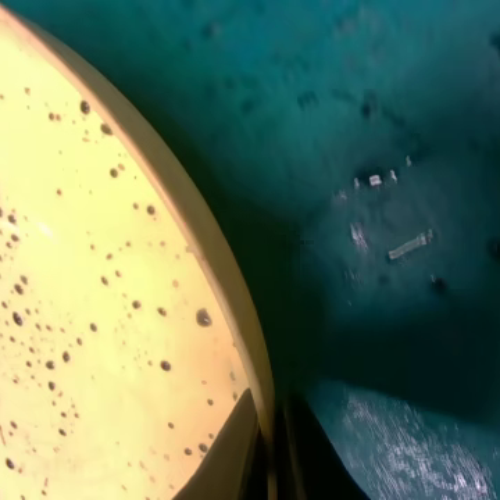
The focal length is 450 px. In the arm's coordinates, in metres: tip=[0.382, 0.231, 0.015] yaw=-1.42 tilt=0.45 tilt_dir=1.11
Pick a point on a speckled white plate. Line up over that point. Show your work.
Speckled white plate: at (47, 347)
Spot straight below the gripper: (295, 381)
Error right in the picture ≈ -0.069 m
Error up in the picture ≈ 0.001 m
Picture right, in the arm's axes = (cos(yaw), sin(yaw)) = (cos(-1.42), sin(-1.42)) = (0.150, -0.989)
Picture up, in the arm's axes = (-sin(yaw), cos(yaw)) = (0.989, 0.150)
Move = error right × picture right + error up × picture up = -0.069 × (0.150, -0.989) + 0.001 × (0.989, 0.150) = (-0.009, 0.068) m
New position = tip + move = (0.382, 0.231) + (-0.009, 0.068) = (0.373, 0.299) m
Length of the move = √((-0.009)² + 0.068²) = 0.069 m
Lined up to begin with (within 0.02 m)? 0.069 ≥ 0.02, so no
